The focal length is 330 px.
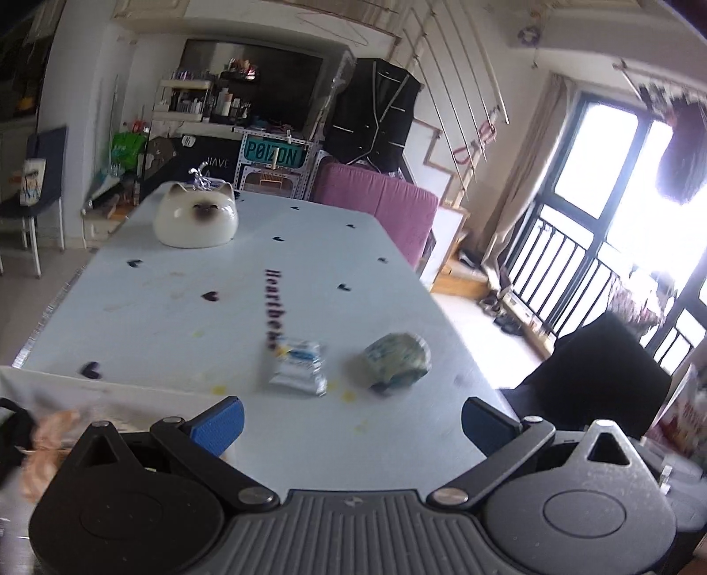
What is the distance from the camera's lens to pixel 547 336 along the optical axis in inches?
93.98

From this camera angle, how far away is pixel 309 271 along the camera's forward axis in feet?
2.087

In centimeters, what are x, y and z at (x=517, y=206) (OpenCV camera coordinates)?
(143.0, -100.6, 247.7)

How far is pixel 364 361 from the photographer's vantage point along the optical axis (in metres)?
0.468

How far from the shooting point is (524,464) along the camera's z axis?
0.072 meters

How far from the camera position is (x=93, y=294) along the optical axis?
1.261 ft

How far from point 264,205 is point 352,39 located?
4.203 ft

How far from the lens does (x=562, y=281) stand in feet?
7.480

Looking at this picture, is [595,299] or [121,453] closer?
[121,453]

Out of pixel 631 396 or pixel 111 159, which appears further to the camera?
pixel 111 159

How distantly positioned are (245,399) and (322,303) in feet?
0.815

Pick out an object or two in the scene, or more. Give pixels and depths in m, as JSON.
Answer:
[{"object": "soft round floral pouch", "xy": [399, 357], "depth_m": 0.449}, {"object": "dark chair", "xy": [592, 372], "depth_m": 0.926}, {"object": "white cat-face ceramic bowl", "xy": [197, 216], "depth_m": 0.541}, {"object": "pink cushioned seat", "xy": [380, 208], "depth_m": 1.828}, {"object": "pale table", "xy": [177, 319], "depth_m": 0.413}]

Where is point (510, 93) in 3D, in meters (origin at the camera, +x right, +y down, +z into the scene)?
(1.335, -1.932, 2.048)

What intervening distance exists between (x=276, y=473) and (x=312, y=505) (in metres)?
0.264

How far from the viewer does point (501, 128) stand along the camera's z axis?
87.80 inches

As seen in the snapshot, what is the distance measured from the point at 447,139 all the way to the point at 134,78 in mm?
2220

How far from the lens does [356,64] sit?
1.398m

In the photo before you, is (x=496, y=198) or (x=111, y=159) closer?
(x=111, y=159)
